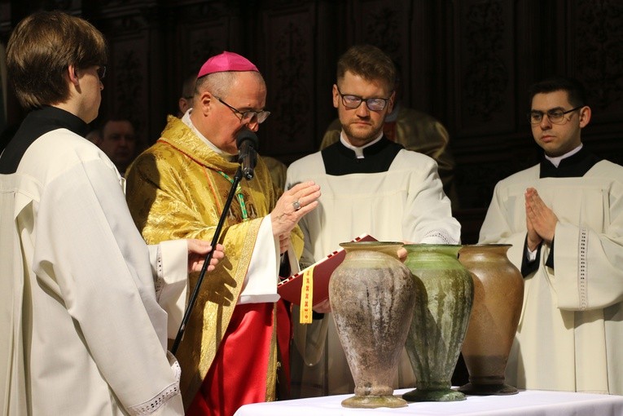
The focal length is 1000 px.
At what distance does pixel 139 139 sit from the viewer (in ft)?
28.1

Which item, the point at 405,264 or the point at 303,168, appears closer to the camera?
the point at 405,264

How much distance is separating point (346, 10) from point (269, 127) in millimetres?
1135

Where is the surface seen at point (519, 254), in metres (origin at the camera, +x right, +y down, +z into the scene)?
(1.10, 0.24, 5.29)

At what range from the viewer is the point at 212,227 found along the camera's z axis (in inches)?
162

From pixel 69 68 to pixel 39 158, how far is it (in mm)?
354

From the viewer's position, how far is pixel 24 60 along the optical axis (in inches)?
138

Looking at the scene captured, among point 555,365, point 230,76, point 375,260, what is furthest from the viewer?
point 555,365

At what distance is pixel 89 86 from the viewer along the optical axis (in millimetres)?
3584

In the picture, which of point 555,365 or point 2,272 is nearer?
point 2,272

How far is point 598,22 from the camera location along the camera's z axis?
7.02 m

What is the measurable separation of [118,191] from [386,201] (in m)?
1.82

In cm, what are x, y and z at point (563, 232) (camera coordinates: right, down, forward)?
(127, 13, 504)

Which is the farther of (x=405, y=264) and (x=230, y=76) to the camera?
(x=230, y=76)

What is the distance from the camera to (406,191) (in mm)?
4895

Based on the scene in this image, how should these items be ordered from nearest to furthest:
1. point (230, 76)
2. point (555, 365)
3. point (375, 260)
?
point (375, 260) → point (230, 76) → point (555, 365)

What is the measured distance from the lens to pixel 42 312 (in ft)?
10.9

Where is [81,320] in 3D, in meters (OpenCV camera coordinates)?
(-0.74, 0.36, 3.23)

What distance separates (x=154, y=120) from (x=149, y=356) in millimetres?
5403

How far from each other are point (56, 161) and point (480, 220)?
342 cm

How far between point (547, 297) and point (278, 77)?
3647mm

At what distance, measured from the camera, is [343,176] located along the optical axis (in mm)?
5059

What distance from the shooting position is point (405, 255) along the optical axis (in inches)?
143
